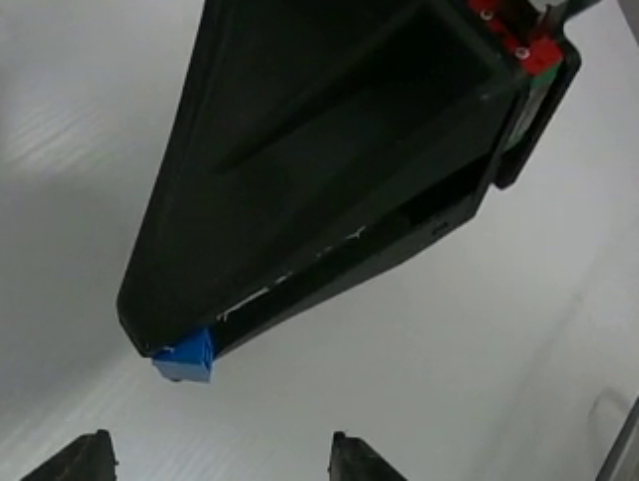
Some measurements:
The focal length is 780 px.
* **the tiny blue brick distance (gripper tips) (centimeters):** 2.0
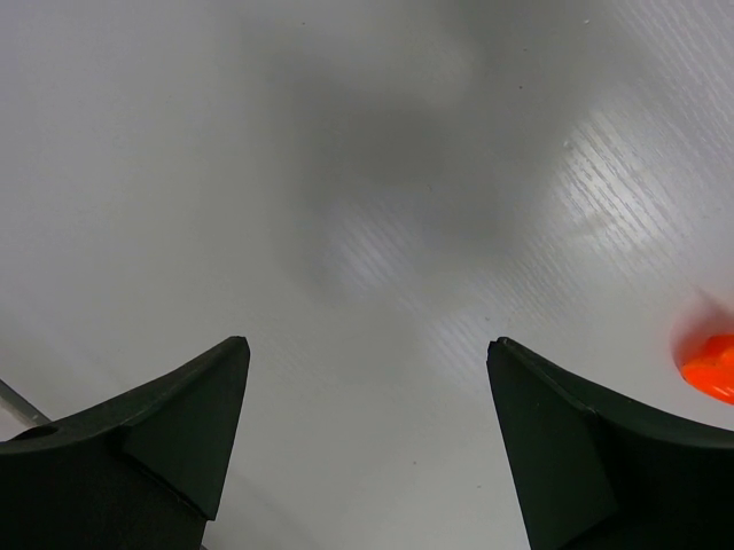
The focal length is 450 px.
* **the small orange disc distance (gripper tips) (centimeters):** 15.3
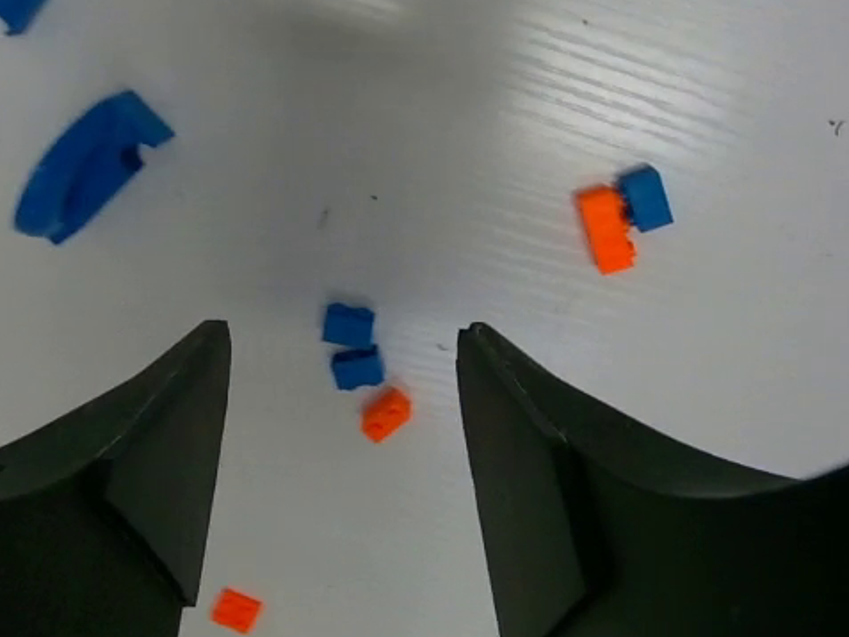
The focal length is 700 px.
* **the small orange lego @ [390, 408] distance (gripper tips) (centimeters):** 9.0
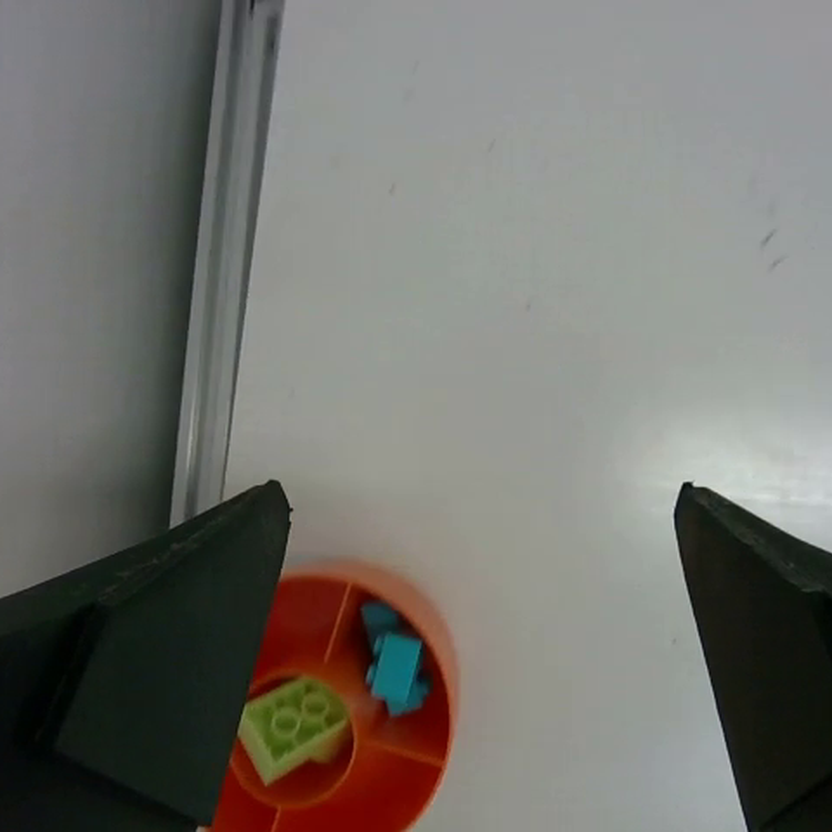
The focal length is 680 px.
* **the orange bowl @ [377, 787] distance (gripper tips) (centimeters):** 27.3
